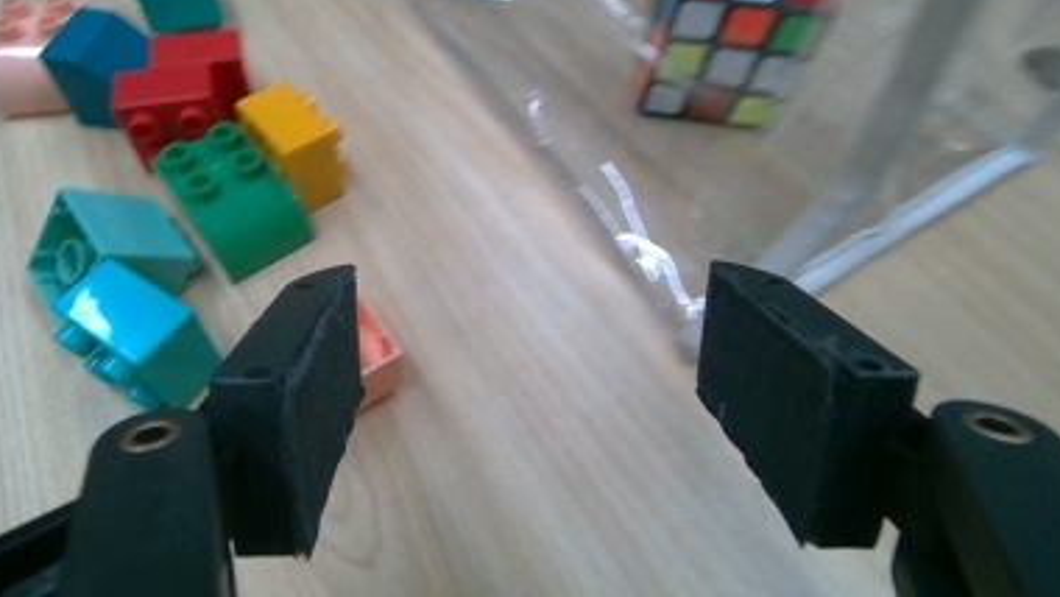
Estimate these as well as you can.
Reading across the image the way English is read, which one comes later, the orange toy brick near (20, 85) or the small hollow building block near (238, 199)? The small hollow building block.
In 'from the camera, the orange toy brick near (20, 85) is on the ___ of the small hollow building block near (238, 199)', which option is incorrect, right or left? Right.
